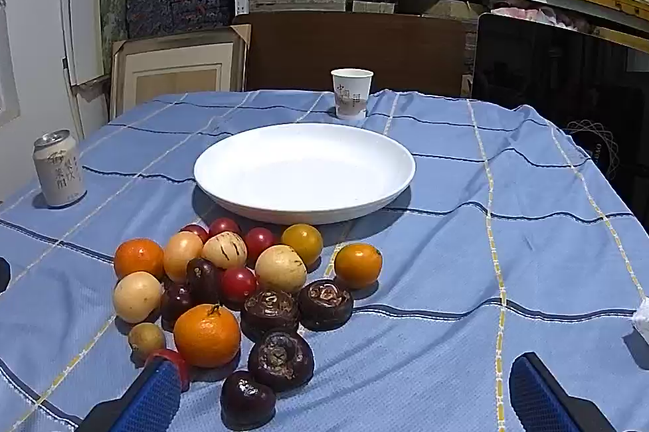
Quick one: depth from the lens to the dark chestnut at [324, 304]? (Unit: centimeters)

29.8 centimeters

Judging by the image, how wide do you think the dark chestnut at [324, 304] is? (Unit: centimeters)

4.1 centimeters

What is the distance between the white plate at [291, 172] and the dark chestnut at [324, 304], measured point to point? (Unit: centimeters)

25.4 centimeters

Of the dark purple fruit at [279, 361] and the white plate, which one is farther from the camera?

the white plate

